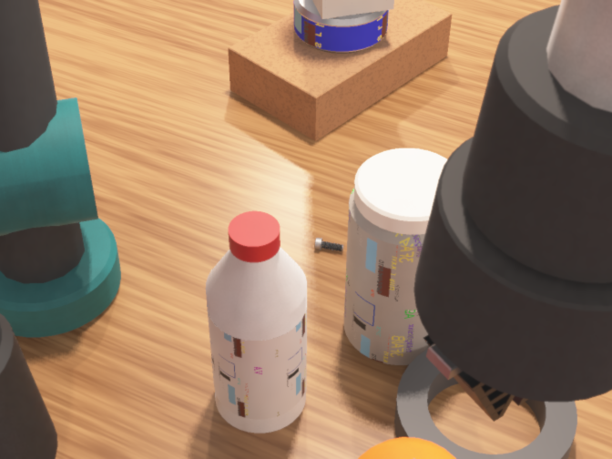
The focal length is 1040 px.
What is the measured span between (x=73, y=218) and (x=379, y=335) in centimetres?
22.0

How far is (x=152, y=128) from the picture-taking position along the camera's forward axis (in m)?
0.921

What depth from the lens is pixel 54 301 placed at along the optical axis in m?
0.723

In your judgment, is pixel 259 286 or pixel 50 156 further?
pixel 50 156

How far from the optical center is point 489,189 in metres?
0.307

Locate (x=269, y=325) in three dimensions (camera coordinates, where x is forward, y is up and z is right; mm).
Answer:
(614, -57, -22)

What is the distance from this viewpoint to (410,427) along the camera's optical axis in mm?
660

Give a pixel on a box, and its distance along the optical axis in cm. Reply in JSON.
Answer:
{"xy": [332, 78], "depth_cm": 89.6}

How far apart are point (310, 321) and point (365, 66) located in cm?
26.3

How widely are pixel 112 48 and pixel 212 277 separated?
0.457 m

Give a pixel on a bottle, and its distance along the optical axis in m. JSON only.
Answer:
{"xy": [258, 328], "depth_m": 0.614}

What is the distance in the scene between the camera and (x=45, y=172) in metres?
0.668

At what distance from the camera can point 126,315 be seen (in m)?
0.760

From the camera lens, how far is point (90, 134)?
0.915 meters

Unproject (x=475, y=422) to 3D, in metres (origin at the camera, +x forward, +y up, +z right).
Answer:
(0.693, -0.128, 0.113)

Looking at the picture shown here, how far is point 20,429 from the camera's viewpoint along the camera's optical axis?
0.356 m

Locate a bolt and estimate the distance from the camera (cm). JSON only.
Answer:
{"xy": [327, 245], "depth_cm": 80.6}

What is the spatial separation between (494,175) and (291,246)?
51.7 centimetres

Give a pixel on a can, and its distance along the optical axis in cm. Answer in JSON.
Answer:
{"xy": [339, 29], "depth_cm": 90.2}
